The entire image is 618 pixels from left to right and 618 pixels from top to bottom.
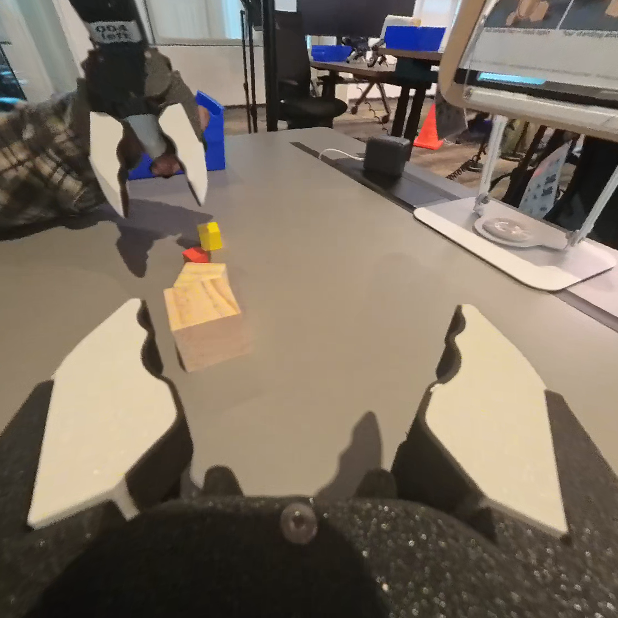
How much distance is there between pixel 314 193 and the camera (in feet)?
1.747

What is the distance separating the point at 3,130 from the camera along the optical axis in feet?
1.062

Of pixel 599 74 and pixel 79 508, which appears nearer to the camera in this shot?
pixel 79 508

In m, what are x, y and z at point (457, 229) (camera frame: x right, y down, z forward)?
(0.212, -0.114, 0.444)

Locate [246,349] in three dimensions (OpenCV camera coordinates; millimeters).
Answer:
(-55, 35, 261)

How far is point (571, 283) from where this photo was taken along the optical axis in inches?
14.00

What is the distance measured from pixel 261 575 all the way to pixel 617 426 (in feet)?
0.996

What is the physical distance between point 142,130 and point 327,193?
308 mm

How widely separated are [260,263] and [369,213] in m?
0.212

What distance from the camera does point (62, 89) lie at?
142.05 inches

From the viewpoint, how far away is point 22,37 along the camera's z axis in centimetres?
319.7

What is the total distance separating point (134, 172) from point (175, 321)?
0.455 meters

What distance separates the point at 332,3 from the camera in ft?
11.403

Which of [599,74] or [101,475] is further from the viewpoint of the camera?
[599,74]

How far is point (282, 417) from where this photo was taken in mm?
221

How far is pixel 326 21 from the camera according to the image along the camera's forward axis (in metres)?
3.555

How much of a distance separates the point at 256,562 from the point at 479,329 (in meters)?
0.093

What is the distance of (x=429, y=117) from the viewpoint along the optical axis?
3408 millimetres

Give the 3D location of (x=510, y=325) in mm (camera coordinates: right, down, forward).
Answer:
(198, 16, 306)

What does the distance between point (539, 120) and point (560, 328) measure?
22.7cm

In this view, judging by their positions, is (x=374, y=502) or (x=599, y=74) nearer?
(x=374, y=502)
